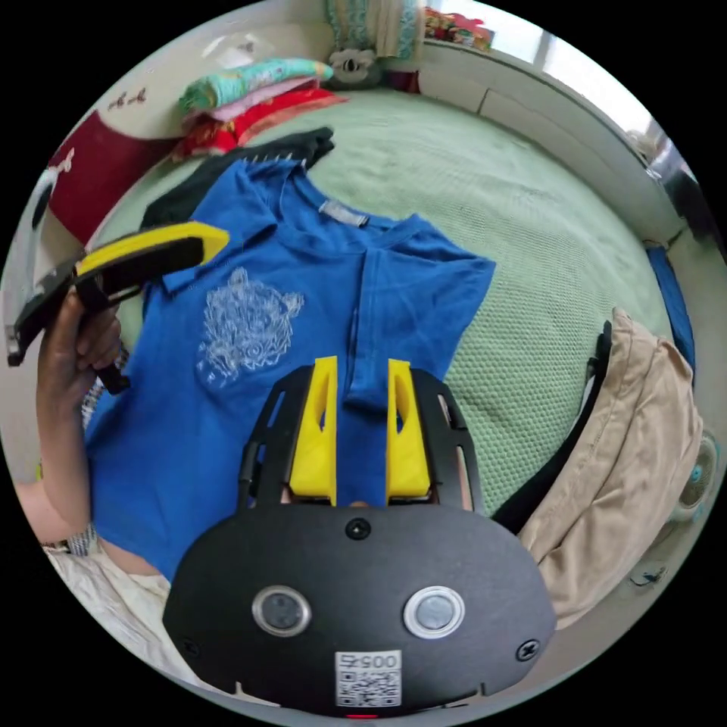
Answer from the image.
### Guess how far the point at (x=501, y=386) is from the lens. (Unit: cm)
Around 20.2 cm.

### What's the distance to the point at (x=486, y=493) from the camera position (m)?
Around 0.177 m.

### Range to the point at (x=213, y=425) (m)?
Around 0.200 m.

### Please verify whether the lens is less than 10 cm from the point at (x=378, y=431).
No.

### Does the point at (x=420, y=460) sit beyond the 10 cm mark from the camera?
No.

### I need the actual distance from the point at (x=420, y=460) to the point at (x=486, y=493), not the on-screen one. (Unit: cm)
Around 18.3 cm.

